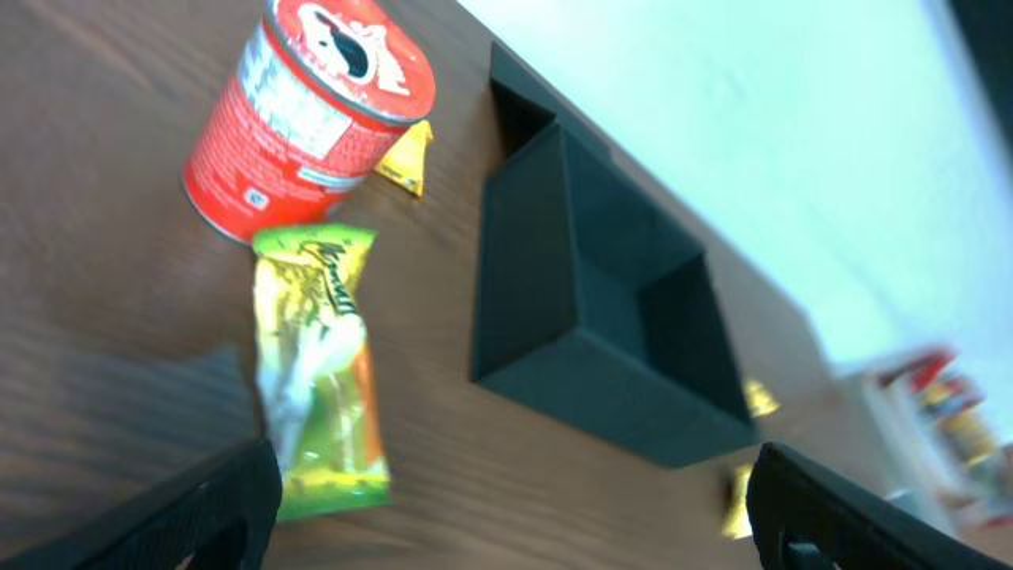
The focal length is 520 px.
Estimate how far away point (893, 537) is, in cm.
6.1
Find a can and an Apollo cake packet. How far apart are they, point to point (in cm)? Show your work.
Can: pixel (328, 92), depth ≈ 17.7 cm
Apollo cake packet: pixel (314, 369), depth ≈ 20.2 cm
Offset in the image plane ≈ 10.1 cm
Depth offset = 20.2 − 17.7 = 2.5 cm
Total distance = √(offset in the image plane² + depth offset²) = √(10.1² + 2.5²) = 10.4 cm
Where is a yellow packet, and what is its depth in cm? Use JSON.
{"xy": [402, 165], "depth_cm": 32.5}
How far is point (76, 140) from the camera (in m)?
0.209
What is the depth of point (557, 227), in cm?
30.5
